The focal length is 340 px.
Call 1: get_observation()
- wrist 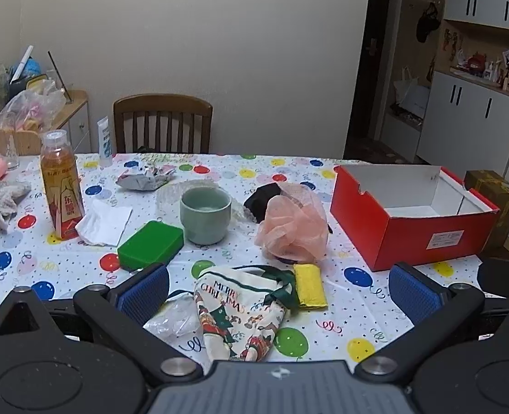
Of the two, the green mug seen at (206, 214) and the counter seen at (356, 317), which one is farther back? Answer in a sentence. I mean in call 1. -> Of the green mug seen at (206, 214) and the counter seen at (356, 317), the more distant from the viewpoint is the green mug.
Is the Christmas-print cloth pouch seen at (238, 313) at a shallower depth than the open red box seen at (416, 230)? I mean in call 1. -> Yes.
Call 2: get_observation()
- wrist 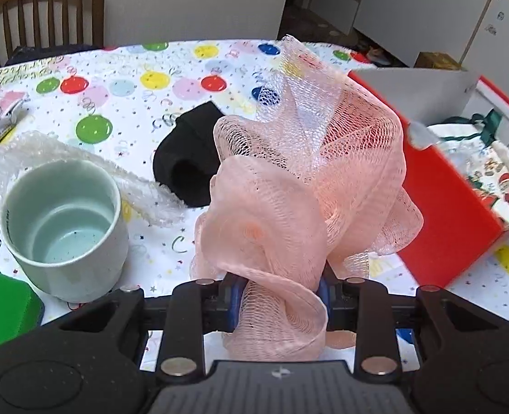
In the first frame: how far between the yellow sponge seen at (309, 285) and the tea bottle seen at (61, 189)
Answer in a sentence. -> The vector from the yellow sponge seen at (309, 285) to the tea bottle seen at (61, 189) has a length of 42.7cm.
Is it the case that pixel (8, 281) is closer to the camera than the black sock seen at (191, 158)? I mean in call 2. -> Yes.
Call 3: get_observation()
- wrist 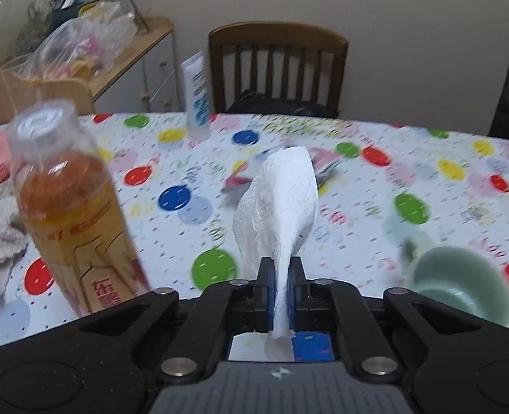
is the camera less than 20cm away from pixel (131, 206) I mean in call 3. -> No.
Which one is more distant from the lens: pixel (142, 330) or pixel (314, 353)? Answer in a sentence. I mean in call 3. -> From the camera's viewpoint, the farther of pixel (142, 330) and pixel (314, 353) is pixel (314, 353).
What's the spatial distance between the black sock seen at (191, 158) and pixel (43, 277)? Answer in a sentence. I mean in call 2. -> Measured point to point, the black sock seen at (191, 158) and pixel (43, 277) are 16.4cm apart.
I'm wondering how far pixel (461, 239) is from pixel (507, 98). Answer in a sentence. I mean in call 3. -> The vector from pixel (507, 98) to pixel (461, 239) has a length of 301.3cm.
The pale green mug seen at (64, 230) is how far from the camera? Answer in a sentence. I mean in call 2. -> In camera coordinates, the pale green mug seen at (64, 230) has a depth of 24.7cm.
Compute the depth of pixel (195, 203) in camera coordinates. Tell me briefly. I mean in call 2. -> The camera's distance to pixel (195, 203) comes out to 30.2cm.
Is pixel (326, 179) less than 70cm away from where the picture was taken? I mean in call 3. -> Yes.
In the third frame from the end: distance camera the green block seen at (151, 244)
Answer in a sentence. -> Looking through the camera, the green block seen at (151, 244) is about 52.7cm away.
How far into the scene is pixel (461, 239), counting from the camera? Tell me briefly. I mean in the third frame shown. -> Looking through the camera, pixel (461, 239) is about 33.0cm away.
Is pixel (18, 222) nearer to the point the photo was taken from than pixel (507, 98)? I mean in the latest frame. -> Yes.
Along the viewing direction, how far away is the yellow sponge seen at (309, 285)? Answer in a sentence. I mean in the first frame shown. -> The distance from the camera to the yellow sponge seen at (309, 285) is 49.1cm.
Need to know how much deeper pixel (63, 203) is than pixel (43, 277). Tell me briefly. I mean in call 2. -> Relative to pixel (43, 277), pixel (63, 203) is further back by 5.7cm.
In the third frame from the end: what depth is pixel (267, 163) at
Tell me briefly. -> Pixel (267, 163) sits 91.7cm from the camera.
